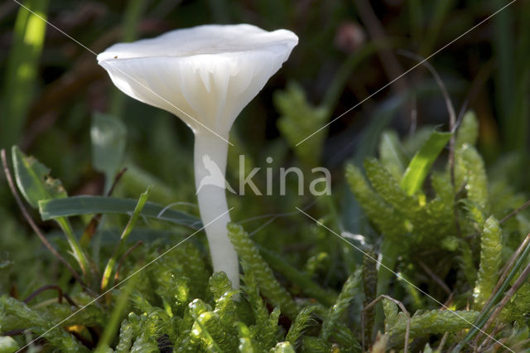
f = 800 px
the green plant stalk seen at (123,239) longest visible dimension: 1.8 cm.
the mushroom stem seen at (215,201) width: 0.4 cm.
the grass blade seen at (112,208) observed depth: 13.0 cm.
the leaf blade seen at (423,161) real width: 0.4 cm.
the white mushroom length: 3.8 cm.
physical length of the mushroom stem seen at (215,201): 2.5 cm.
the white mushroom depth from viewpoint: 11.6 cm.
